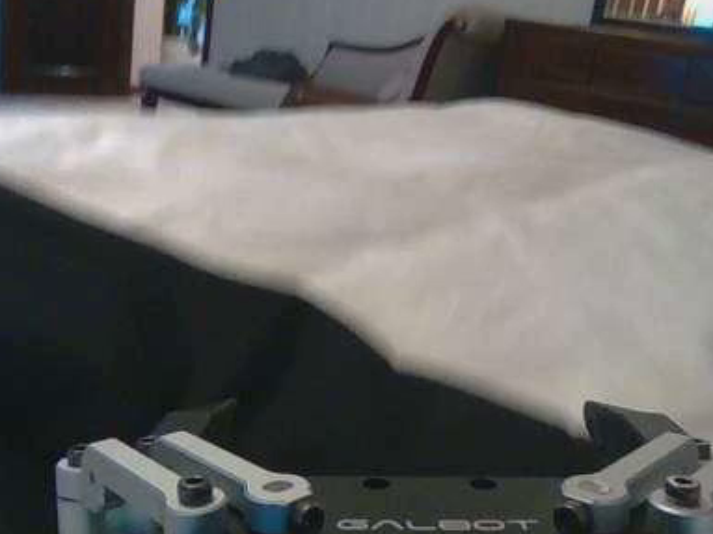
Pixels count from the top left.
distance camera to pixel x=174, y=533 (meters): 0.12
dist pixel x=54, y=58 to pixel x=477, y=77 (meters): 2.86
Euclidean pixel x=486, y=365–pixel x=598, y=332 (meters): 0.08
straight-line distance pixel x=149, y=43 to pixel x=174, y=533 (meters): 5.36
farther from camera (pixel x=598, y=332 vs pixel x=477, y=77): pixel x=477, y=77
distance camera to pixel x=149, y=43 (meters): 5.04
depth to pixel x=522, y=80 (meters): 2.97
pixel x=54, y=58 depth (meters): 4.57
